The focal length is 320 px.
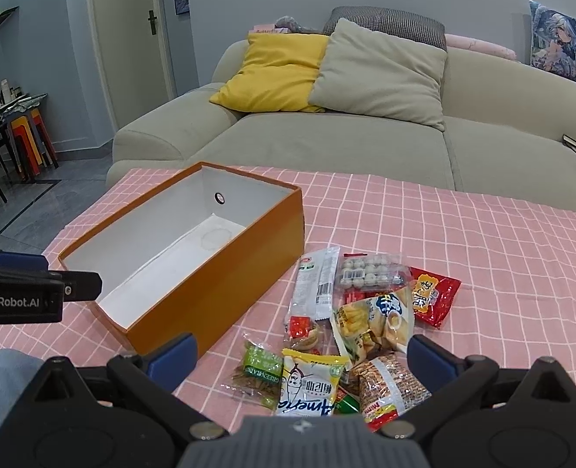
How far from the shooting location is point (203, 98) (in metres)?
1.134

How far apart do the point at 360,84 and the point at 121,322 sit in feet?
3.093

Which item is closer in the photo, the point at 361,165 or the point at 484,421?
the point at 484,421

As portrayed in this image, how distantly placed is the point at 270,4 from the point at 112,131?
5.342 ft

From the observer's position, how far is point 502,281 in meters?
0.420

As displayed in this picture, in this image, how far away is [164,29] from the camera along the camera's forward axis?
2.412 metres

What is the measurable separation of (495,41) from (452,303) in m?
1.340

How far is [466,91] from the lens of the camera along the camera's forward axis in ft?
3.386

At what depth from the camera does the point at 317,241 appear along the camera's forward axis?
52.8cm

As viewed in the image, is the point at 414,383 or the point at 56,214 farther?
the point at 56,214

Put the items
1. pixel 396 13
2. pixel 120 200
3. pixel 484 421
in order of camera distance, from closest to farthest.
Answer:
pixel 484 421 → pixel 120 200 → pixel 396 13

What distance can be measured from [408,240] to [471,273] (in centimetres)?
11.9

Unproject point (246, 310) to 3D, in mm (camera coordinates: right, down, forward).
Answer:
(-56, 101, 425)

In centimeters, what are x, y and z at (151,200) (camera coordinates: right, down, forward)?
(-21.8, -5.5, 48.5)

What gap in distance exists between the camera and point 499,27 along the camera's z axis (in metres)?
0.985

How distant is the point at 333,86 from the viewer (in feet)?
3.207

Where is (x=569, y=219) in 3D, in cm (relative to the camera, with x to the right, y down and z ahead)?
(64.3, -5.0, 54.1)

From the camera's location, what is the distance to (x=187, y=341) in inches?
4.65

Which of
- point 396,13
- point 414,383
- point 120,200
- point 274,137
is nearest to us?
point 414,383

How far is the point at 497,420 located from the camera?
4.8cm

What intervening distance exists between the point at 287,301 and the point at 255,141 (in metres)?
0.605

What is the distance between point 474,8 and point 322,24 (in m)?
0.700
